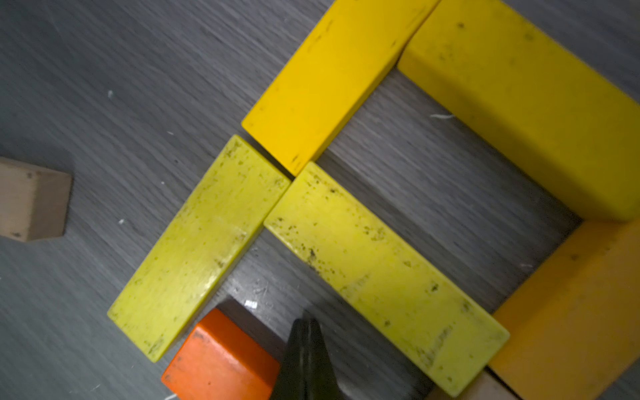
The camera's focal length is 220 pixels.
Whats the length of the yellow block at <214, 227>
3.5in.
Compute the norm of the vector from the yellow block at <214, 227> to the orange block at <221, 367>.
2.0in.
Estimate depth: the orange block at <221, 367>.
3.4in.
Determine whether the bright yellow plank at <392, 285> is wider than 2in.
Nope.
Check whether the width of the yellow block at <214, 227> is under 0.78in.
Nope.
